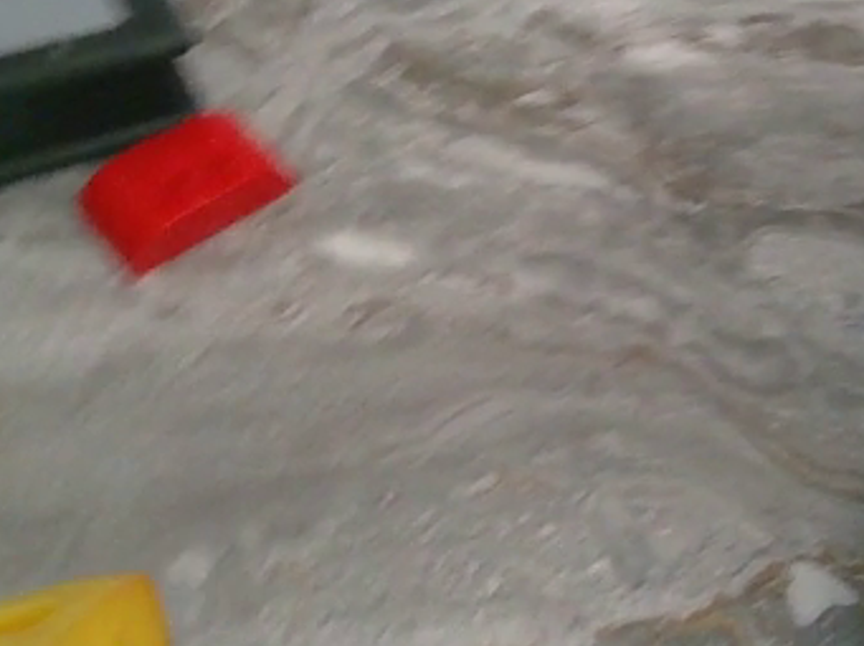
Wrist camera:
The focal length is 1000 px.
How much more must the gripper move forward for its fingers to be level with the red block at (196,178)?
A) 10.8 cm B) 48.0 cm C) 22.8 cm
C)
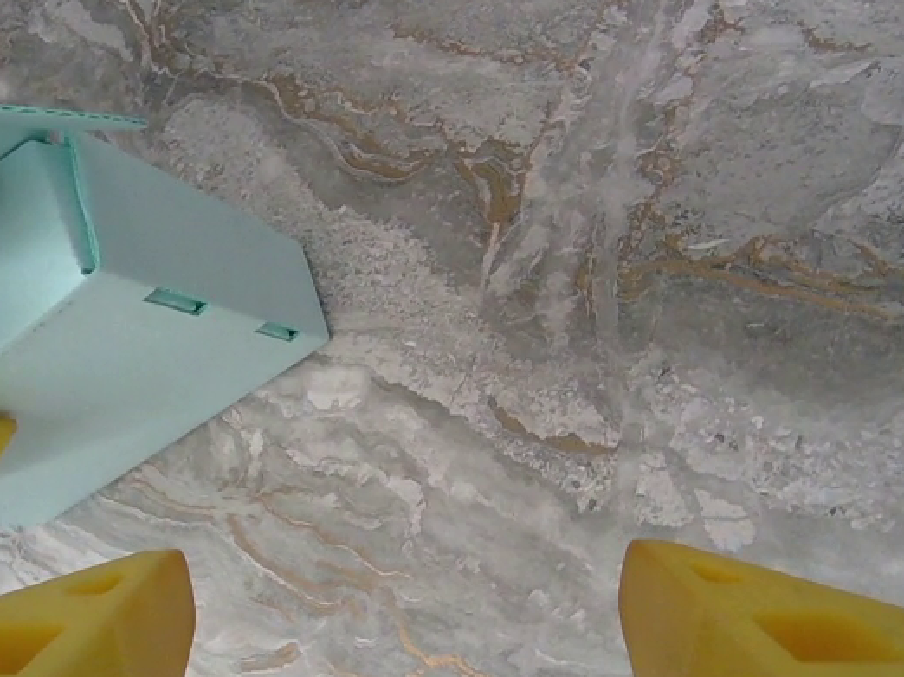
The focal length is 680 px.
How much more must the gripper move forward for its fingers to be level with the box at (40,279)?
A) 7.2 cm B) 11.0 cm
A)
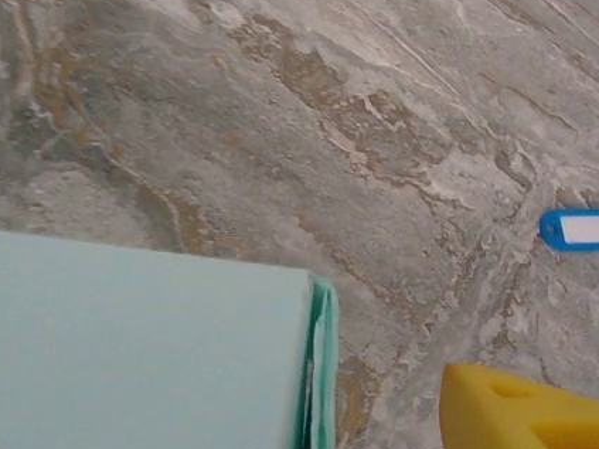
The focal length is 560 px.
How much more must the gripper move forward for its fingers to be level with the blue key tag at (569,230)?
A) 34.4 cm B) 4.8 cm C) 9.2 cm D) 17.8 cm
D)
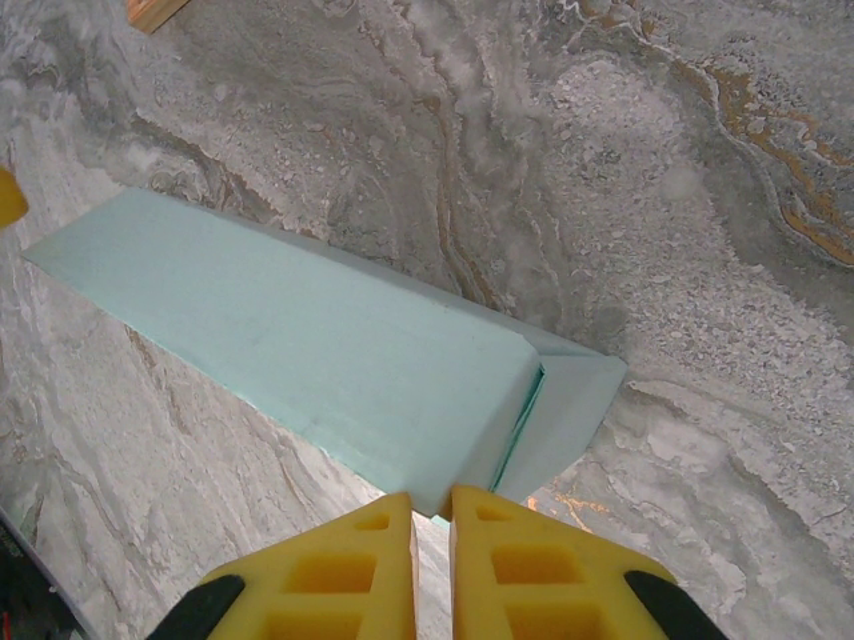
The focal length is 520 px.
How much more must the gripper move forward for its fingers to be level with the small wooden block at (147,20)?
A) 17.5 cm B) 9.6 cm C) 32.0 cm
C)
